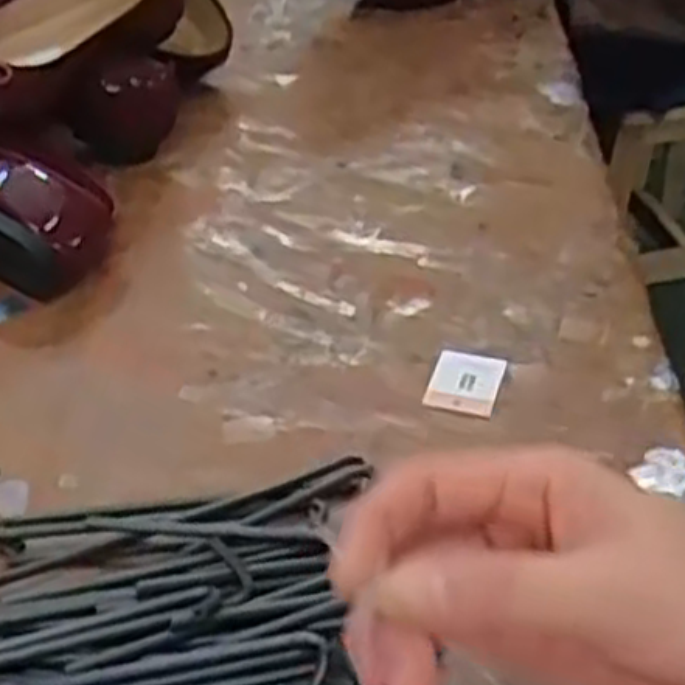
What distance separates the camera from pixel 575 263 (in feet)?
2.435

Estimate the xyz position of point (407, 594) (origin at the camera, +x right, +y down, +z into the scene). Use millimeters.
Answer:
(16, 62, 282)

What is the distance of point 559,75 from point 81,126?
15.16 inches

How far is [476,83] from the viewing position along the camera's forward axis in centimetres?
93.3

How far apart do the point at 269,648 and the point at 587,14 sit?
2.982ft

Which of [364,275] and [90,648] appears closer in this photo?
[90,648]

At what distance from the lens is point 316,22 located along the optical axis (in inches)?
38.80

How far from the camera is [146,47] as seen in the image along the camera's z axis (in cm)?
79.2

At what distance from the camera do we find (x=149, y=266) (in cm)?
71.7

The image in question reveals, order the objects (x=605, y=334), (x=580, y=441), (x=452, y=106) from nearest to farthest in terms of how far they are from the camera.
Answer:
1. (x=580, y=441)
2. (x=605, y=334)
3. (x=452, y=106)

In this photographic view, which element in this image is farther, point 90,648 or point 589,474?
point 90,648

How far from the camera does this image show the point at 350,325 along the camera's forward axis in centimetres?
68.2

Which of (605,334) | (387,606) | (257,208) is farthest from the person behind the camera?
(257,208)

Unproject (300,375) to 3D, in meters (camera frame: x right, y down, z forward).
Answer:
(-0.024, 0.019, 0.646)

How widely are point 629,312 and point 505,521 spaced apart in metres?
0.407

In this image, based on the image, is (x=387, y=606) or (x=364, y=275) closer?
(x=387, y=606)

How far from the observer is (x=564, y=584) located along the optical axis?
286 millimetres

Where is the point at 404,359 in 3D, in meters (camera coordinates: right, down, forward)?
(0.036, 0.010, 0.666)

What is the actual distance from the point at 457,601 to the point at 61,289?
0.462 meters

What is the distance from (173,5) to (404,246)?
24.7 centimetres

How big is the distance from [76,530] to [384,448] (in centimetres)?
16.8

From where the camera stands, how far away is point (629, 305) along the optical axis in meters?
0.697

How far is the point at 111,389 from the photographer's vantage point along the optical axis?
63.4 cm
